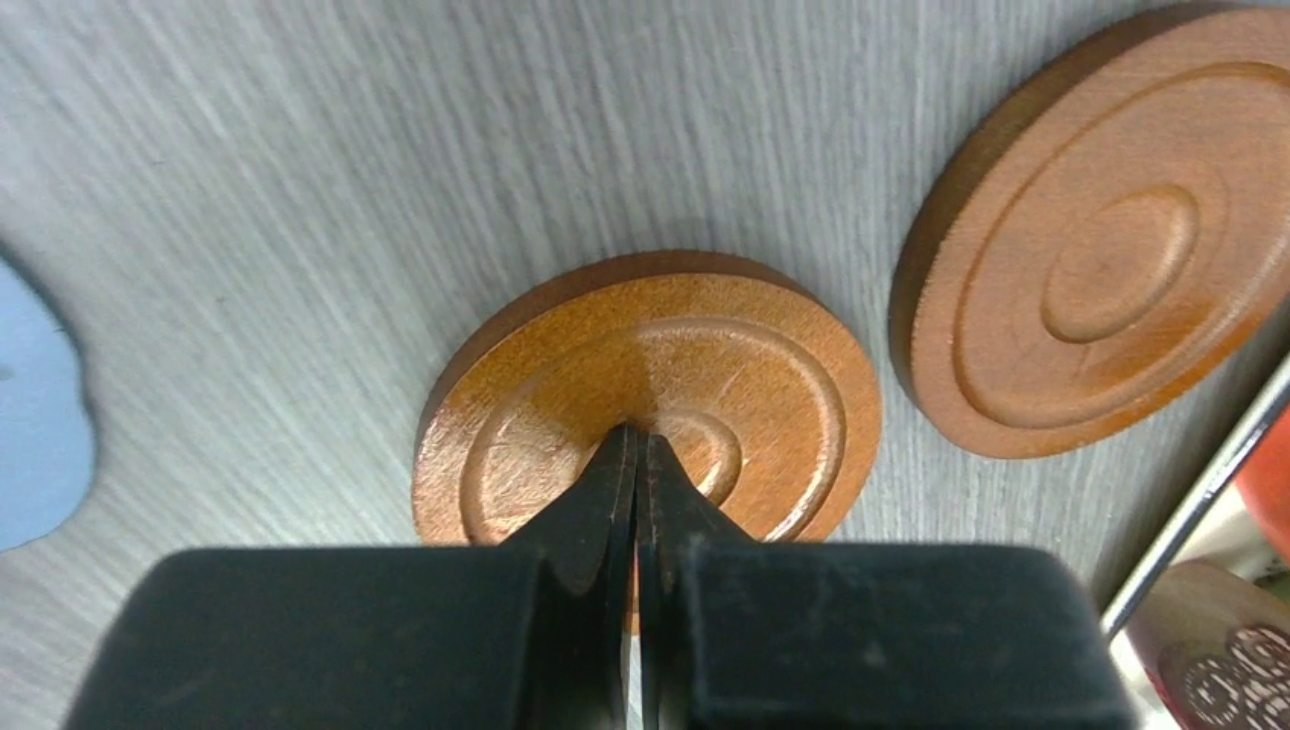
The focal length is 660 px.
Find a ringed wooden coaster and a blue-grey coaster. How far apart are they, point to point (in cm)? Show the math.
Ringed wooden coaster: at (674, 341), depth ~ 13.0 cm
Blue-grey coaster: at (46, 429), depth ~ 11.8 cm
Gap across the image ~ 11.6 cm
Depth gap = 13.0 - 11.8 = 1.2 cm
Total distance = sqrt(gap across the image**2 + depth gap**2) = sqrt(11.6**2 + 1.2**2) = 11.7 cm
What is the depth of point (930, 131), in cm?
13.0
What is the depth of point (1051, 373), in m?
0.17
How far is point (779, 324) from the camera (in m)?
0.13
